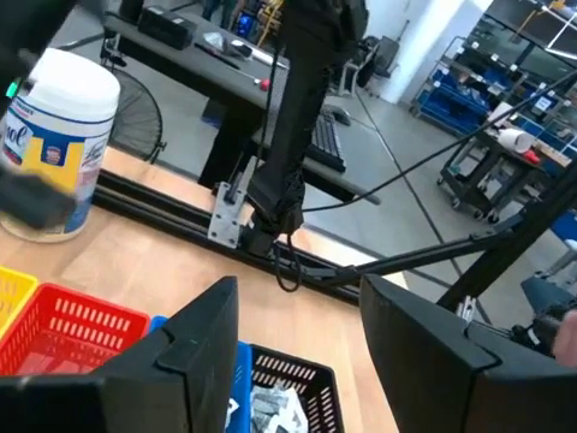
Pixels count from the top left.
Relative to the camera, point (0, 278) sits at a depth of 351mm.
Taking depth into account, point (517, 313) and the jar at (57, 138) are 3324mm apart.
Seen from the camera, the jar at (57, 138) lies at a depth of 389mm.
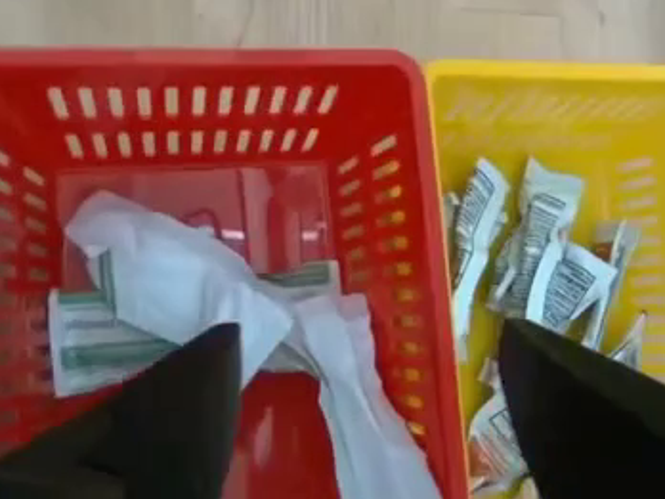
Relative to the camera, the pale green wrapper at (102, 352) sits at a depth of 177mm.
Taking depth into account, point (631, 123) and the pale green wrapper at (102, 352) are 183mm apart.
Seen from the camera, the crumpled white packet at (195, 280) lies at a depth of 174mm.
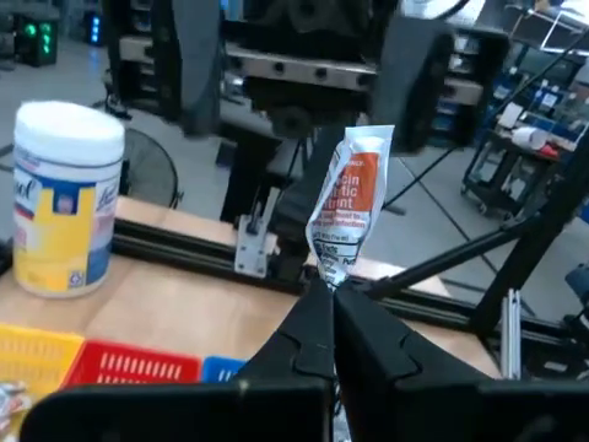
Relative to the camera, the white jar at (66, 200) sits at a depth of 415mm.
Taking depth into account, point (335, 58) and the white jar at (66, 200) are 349mm apart.
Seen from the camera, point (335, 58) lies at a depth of 189mm.
